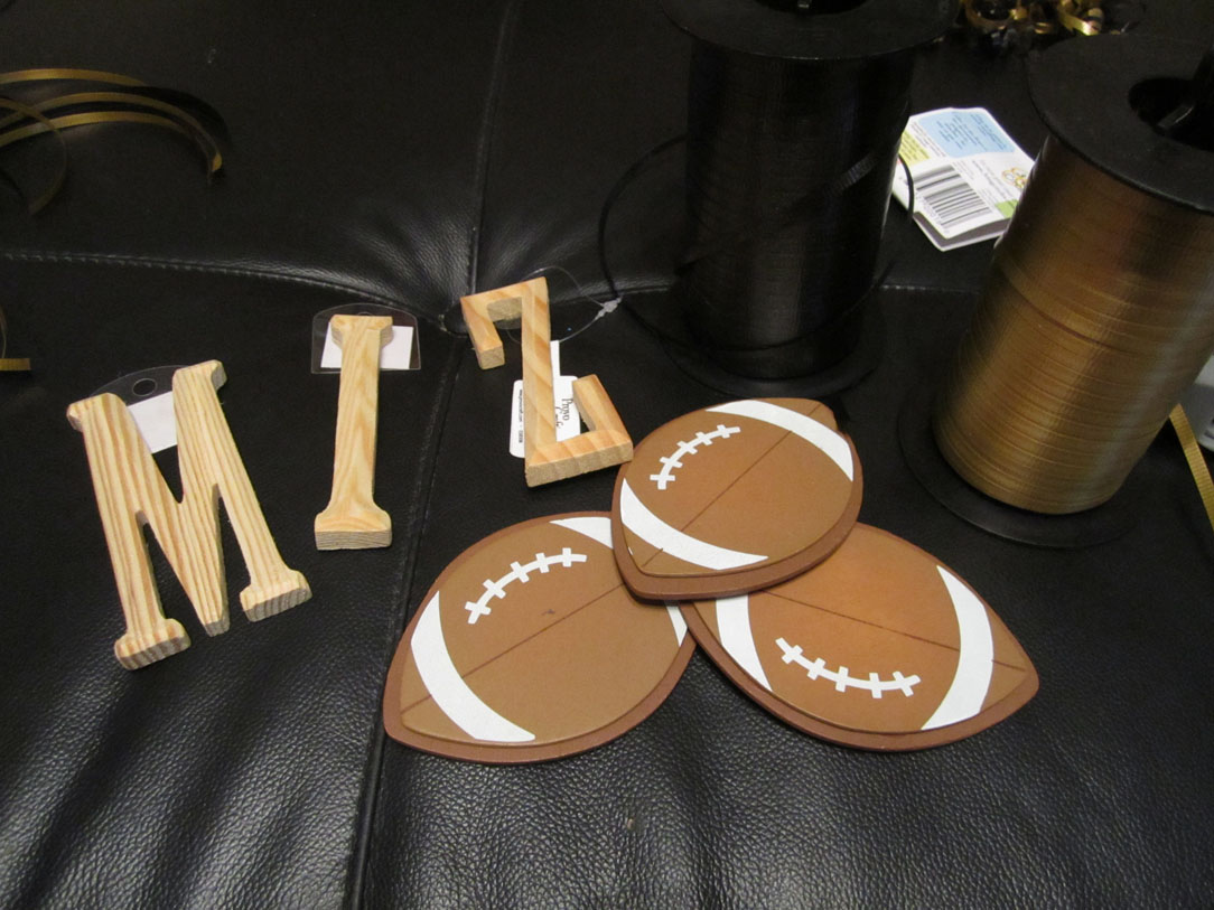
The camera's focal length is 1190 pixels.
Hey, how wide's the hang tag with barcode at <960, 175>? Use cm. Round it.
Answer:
7 centimeters
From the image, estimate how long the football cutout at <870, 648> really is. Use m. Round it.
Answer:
0.12 meters
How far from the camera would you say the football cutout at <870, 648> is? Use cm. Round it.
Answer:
42 centimeters
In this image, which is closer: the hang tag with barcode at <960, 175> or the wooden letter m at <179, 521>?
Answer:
the wooden letter m
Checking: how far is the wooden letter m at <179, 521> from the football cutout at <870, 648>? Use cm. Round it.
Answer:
26 centimeters
